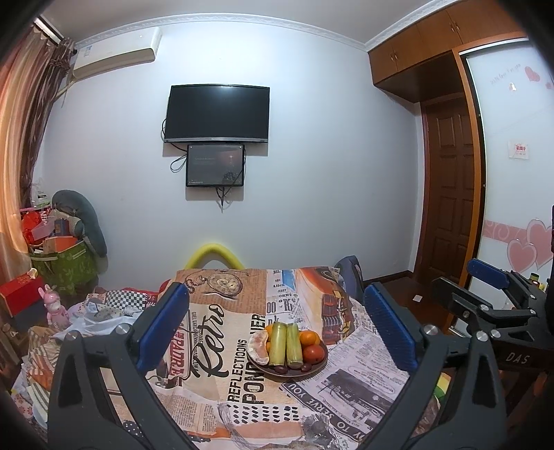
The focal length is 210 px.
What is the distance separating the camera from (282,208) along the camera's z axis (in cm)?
157.8

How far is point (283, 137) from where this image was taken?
4.897 ft

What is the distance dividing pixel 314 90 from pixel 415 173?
1.39 m

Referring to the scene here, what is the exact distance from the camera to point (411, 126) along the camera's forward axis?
1.83m

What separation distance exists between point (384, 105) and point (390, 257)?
157.3 centimetres

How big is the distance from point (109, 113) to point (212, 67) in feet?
2.87

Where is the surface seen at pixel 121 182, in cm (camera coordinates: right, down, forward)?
(-112.5, -28.9, 121.1)

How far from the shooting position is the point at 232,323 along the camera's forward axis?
555 millimetres

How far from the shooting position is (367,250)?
6.162ft

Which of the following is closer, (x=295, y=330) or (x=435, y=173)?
(x=295, y=330)

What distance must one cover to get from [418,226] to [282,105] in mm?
1862

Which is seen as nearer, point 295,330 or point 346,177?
point 295,330

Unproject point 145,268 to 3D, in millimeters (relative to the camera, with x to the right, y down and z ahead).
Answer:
(-991, 343, 1355)

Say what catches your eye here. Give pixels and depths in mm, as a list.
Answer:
- glossy orange mandarin [309, 339]: 424 mm

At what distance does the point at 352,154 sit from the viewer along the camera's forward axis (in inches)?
65.80

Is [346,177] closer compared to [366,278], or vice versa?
[346,177]

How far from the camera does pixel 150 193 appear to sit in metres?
1.30

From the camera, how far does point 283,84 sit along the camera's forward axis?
1.42m
